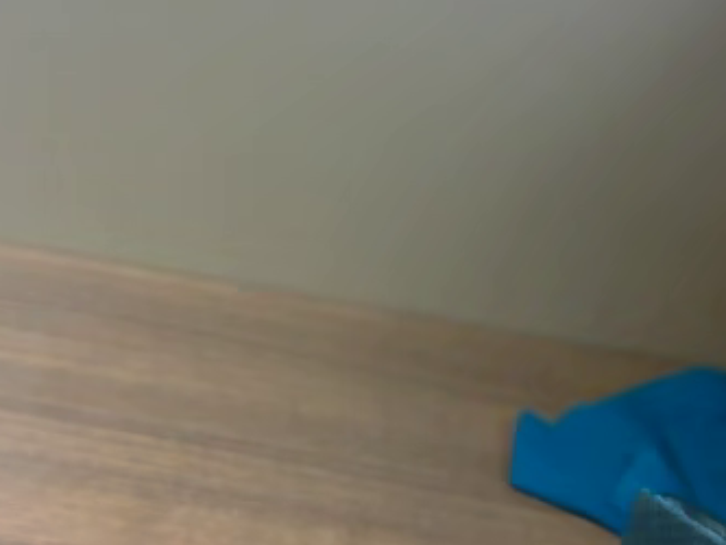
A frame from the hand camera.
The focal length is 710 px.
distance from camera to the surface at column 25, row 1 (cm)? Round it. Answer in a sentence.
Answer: The surface at column 25, row 1 has a depth from the camera of 51 cm.
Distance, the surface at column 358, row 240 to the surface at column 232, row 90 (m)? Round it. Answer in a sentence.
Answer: Measured point to point, the surface at column 358, row 240 and the surface at column 232, row 90 are 0.17 m apart.
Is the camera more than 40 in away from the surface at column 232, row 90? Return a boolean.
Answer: False
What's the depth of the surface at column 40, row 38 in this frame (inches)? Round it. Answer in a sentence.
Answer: The surface at column 40, row 38 has a depth from the camera of 21 in.
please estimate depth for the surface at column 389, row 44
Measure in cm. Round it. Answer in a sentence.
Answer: The z-distance from the camera to the surface at column 389, row 44 is 55 cm.
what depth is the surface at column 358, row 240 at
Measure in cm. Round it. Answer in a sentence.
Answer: Looking through the camera, the surface at column 358, row 240 is about 62 cm away.
